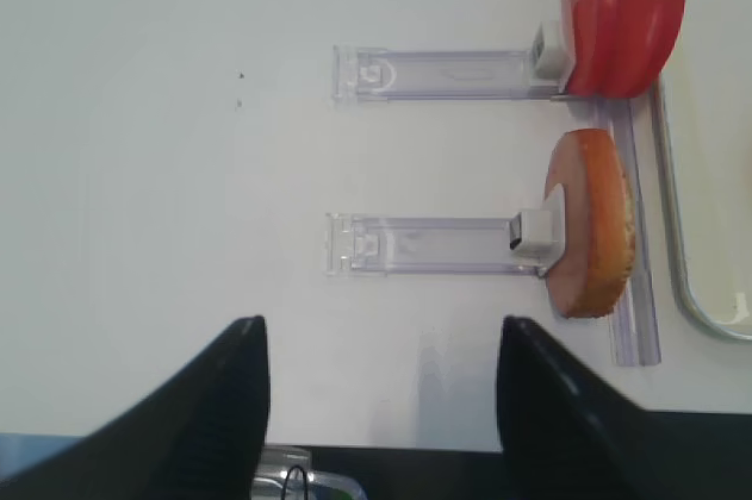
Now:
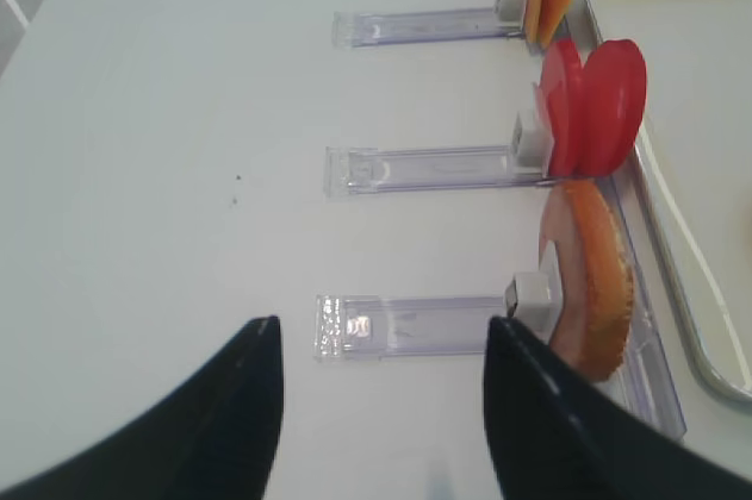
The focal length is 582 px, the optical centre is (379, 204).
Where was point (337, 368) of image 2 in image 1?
[345, 283]
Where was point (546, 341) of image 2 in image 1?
[543, 270]
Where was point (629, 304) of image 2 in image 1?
[628, 269]
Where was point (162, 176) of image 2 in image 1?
[162, 73]
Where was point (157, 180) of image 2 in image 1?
[157, 77]
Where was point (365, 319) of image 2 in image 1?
[372, 238]
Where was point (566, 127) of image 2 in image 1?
[590, 53]
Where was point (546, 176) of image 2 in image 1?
[562, 92]
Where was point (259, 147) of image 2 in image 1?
[261, 41]
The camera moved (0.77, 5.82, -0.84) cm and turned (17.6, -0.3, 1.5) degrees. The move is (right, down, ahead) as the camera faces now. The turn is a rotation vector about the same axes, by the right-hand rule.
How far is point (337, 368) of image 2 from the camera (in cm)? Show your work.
Same point in image 1: (345, 283)
Lens distortion: small
Corrected for the turn = (345, 283) rotated by (-17.6, 0.3, -1.5) degrees = (350, 480)
Shift in y = 480 - 368 = 112 px
Pixels from centre = 480 - 204 = 276 px
Depth = (focal length · move down - pixels from centre · move ahead) / shift = (582 · 5.82 - 276 · (-0.84)) / 112 = (3387.24 - (-231.84)) / 112 = 3619.08 / 112 = 32.3 cm
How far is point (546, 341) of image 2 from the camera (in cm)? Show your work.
Same point in image 1: (543, 270)
Lens distortion: small
Corrected for the turn = (543, 270) rotated by (-17.6, 0.3, -1.5) degrees = (565, 459)
Shift in y = 459 - 341 = 118 px
Pixels from centre = 459 - 204 = 255 px
Depth = (focal length · move down - pixels from centre · move ahead) / shift = (582 · 5.82 - 255 · (-0.84)) / 118 = (3387.24 - (-214.2)) / 118 = 3601.44 / 118 = 30.5 cm
